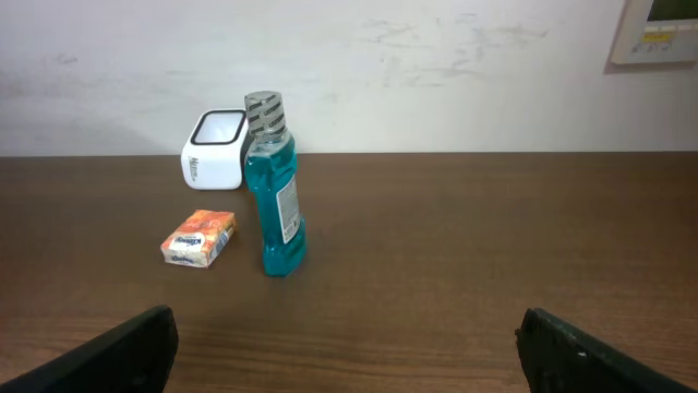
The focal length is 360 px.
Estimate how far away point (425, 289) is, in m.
0.34
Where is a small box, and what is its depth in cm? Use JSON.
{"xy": [192, 246], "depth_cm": 37.5}
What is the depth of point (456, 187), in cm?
50.6
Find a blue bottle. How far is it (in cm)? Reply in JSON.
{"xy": [269, 159], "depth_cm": 29.6}
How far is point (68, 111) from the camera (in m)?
0.65
